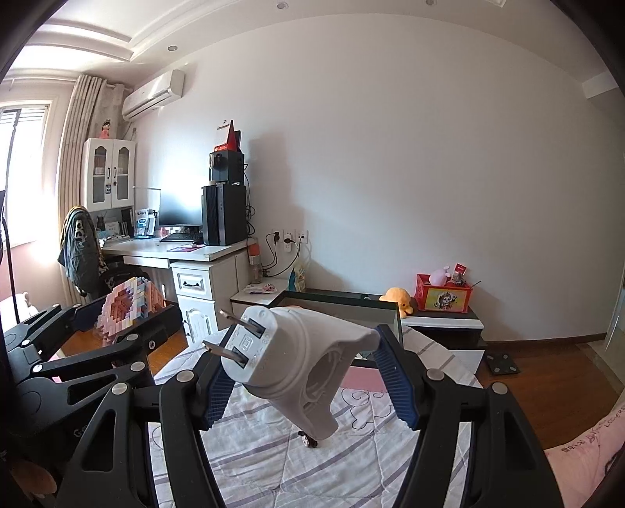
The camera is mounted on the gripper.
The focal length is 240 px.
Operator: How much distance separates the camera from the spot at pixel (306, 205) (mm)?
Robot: The distance from the camera to the spot at pixel (306, 205) is 1539 millimeters.
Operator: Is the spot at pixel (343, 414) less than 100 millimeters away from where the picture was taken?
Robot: Nope.
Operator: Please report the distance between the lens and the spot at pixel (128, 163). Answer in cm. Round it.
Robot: Relative to the camera, the spot at pixel (128, 163) sits at a depth of 179 centimeters.
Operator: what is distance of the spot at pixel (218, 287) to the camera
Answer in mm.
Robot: From the viewpoint of this photo, the spot at pixel (218, 287) is 1280 millimeters away.
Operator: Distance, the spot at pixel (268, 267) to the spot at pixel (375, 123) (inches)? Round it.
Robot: Measured point to point, the spot at pixel (268, 267) and the spot at pixel (375, 123) are 48 inches apart.
